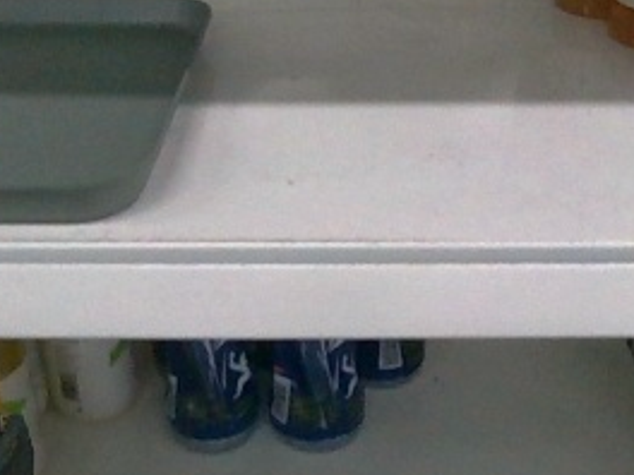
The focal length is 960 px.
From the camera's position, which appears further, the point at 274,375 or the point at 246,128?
the point at 274,375

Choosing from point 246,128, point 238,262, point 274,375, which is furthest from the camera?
point 274,375

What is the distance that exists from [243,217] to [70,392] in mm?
368

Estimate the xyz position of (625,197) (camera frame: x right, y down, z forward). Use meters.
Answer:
(0.127, -0.016, 0.394)

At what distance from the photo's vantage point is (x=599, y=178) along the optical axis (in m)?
0.407

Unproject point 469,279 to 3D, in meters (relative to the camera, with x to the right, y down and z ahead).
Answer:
(0.056, 0.015, 0.354)

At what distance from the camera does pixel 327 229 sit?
0.369 meters

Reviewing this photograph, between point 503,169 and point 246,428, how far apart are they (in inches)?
13.42

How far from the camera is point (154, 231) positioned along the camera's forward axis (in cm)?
37.0

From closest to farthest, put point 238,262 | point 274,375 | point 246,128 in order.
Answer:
point 238,262
point 246,128
point 274,375

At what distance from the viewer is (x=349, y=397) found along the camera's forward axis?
0.677m

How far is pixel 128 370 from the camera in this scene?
28.07 inches

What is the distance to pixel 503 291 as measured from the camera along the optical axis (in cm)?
35.5

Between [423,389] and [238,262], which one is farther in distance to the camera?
[423,389]

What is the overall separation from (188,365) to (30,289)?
1.007 feet

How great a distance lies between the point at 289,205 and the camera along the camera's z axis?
0.387m

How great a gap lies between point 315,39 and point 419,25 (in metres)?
0.068

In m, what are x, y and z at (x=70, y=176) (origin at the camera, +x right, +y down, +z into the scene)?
(-0.102, -0.026, 0.402)

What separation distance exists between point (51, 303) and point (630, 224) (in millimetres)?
222

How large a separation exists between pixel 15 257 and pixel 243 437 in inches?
14.10

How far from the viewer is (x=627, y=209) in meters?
0.383

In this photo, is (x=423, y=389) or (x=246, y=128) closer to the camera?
(x=246, y=128)

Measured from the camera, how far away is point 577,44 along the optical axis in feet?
1.829
